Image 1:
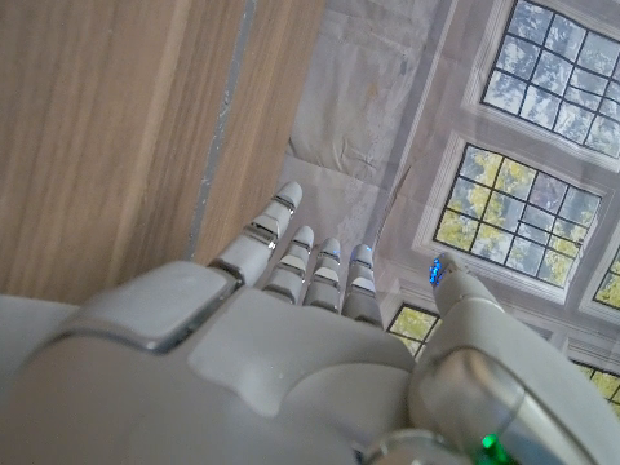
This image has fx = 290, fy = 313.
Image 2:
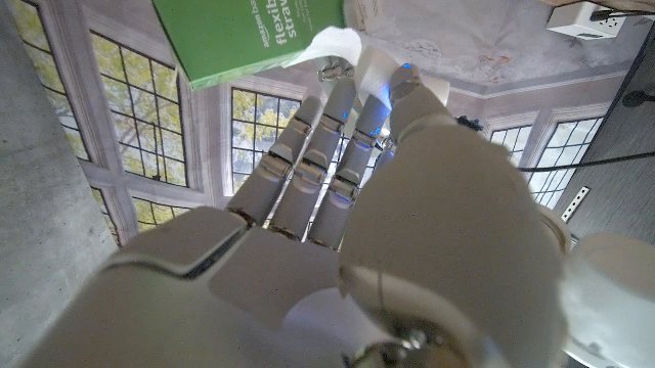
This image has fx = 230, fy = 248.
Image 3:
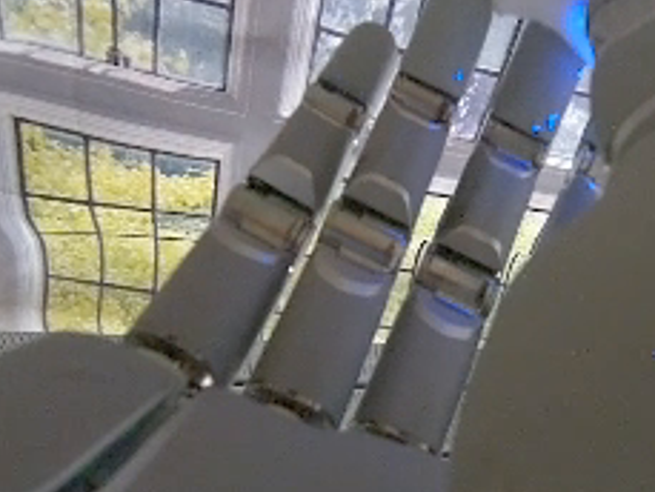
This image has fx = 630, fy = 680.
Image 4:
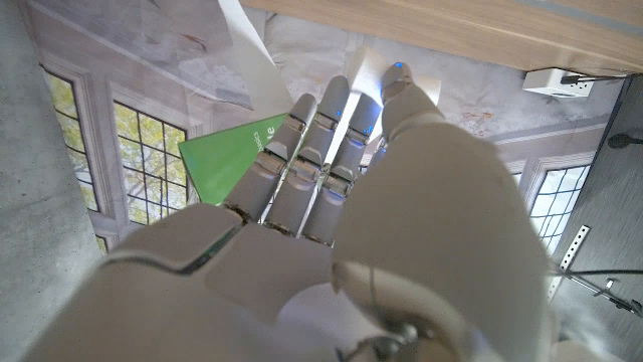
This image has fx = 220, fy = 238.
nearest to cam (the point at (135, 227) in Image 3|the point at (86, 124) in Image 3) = The point at (86, 124) in Image 3.
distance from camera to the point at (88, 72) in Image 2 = 50 cm.
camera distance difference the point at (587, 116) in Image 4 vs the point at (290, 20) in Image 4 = 16 cm.
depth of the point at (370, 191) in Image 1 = 49 cm.
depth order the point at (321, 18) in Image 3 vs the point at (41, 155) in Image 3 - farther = The point at (41, 155) in Image 3.
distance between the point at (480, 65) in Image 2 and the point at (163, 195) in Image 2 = 94 cm.
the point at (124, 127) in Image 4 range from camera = 54 cm.
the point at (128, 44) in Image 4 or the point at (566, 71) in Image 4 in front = The point at (128, 44) in Image 4.
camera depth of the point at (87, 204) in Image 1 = 15 cm.
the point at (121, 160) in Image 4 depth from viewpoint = 57 cm.
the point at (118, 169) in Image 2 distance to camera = 60 cm.
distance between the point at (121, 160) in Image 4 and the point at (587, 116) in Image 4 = 134 cm.
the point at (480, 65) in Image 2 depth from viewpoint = 62 cm.
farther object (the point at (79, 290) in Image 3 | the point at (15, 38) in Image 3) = The point at (79, 290) in Image 3.
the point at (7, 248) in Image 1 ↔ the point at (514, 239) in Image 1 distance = 59 cm.
